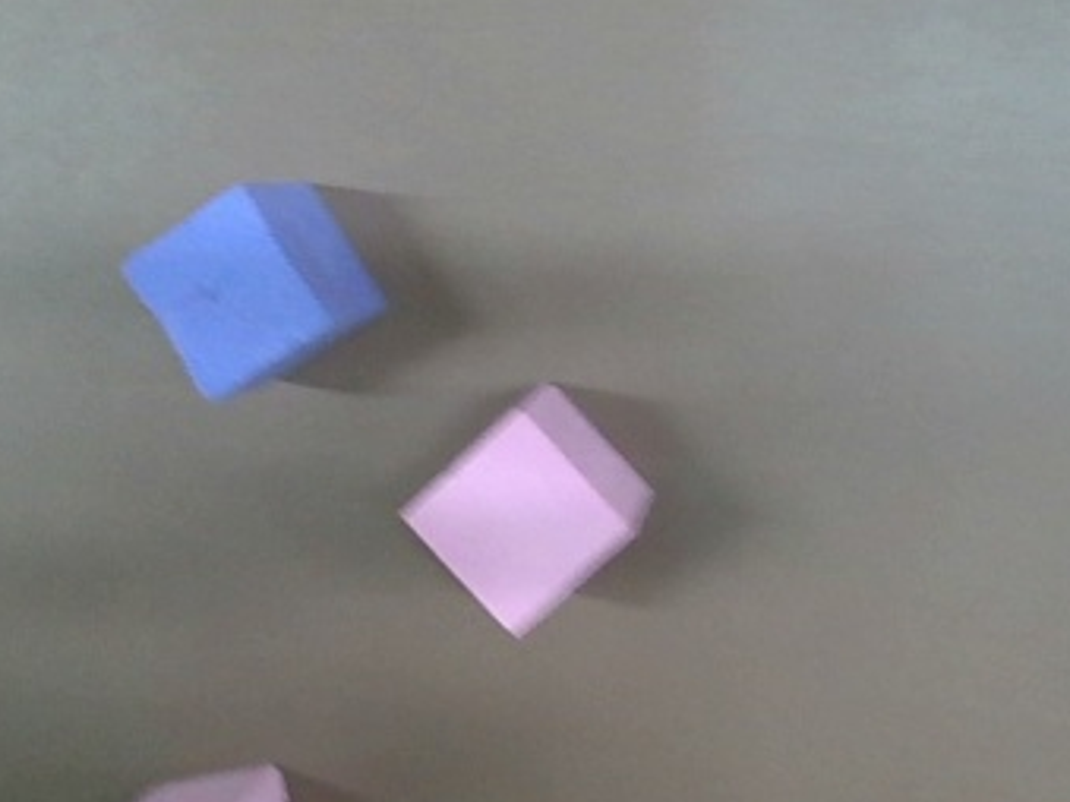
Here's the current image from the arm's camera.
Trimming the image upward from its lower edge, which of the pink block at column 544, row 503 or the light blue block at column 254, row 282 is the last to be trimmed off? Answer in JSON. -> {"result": "the light blue block"}
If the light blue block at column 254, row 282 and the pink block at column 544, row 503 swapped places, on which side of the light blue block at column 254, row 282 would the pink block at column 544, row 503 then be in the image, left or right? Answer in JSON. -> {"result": "left"}
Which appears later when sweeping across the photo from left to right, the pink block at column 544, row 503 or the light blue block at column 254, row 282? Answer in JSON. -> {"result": "the pink block"}
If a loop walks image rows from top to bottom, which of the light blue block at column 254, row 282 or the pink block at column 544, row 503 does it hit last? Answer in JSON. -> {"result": "the pink block"}
